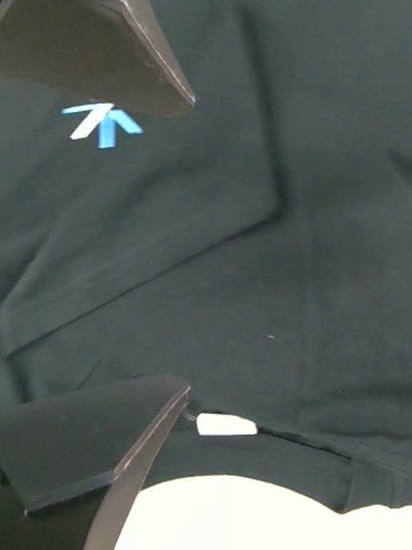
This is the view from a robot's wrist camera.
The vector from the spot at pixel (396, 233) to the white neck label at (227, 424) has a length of 14.0 centimeters.
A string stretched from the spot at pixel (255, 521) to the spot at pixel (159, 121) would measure 23.5 centimeters.
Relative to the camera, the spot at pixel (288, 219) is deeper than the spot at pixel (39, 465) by 17.0 centimeters.
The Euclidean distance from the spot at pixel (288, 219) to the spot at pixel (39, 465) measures 19.9 centimeters.
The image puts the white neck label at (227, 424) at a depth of 26.9 centimeters.
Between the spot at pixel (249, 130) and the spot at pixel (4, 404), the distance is 22.3 centimeters.
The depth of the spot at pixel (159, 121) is 28.5 centimeters.
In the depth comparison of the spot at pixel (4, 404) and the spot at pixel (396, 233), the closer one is the spot at pixel (396, 233).
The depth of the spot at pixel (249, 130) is 27.2 centimeters.
